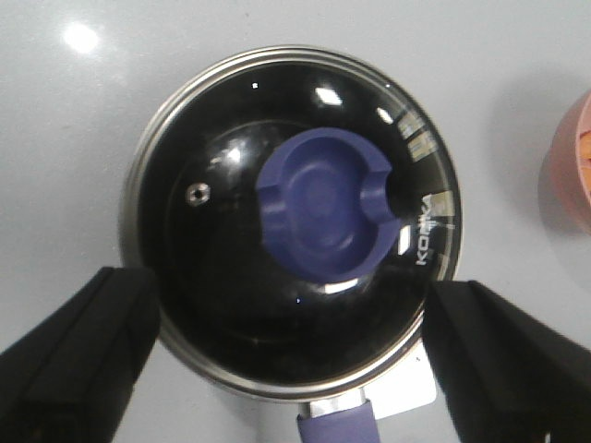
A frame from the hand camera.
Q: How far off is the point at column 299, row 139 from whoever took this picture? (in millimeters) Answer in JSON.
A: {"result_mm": 182}
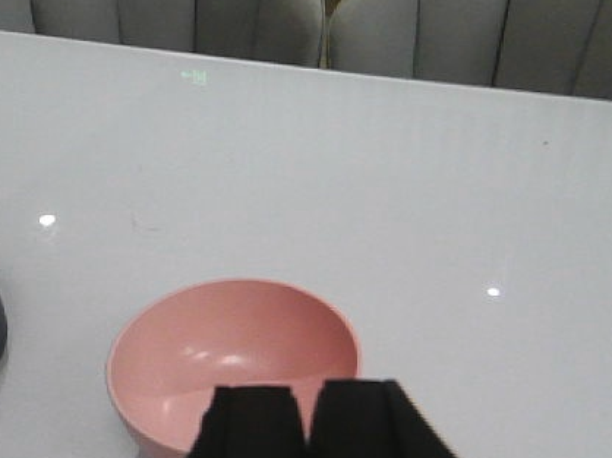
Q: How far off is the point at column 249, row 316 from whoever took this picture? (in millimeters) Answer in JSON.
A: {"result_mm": 435}
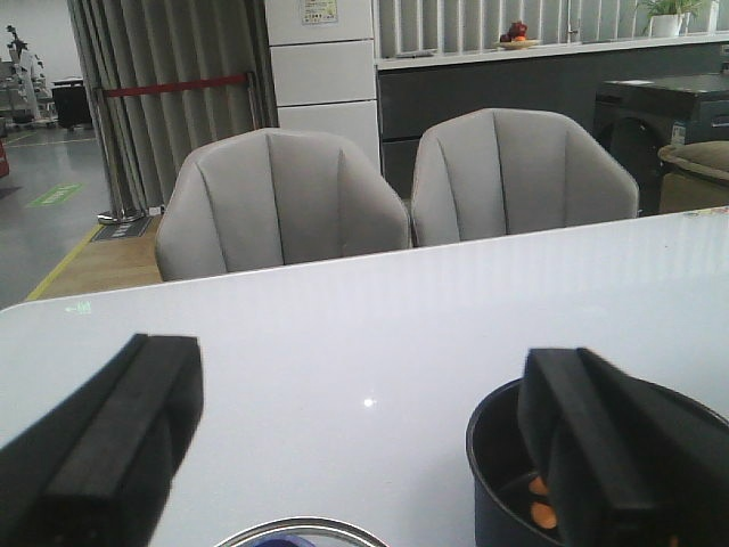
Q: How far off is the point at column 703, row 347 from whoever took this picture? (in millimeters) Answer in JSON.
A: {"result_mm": 601}
